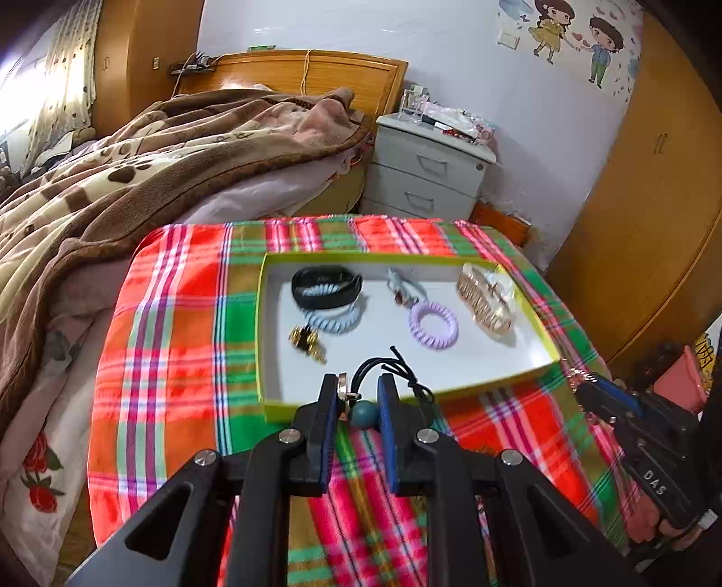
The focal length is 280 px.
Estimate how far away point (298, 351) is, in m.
0.218
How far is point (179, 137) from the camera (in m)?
0.636
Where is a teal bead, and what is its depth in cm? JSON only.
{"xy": [364, 412], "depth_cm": 11.3}
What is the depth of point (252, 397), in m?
0.185
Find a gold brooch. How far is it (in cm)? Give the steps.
Pixel: (304, 339)
Edge pixels: (291, 330), (322, 349)
Span in the image = √((322 − 291)² + (349 − 330)²) = 36 px
Real span ≈ 2.9 cm
Distance = focal length × real span / span in the image = 280 × 2.9 / 36 = 22.6 cm
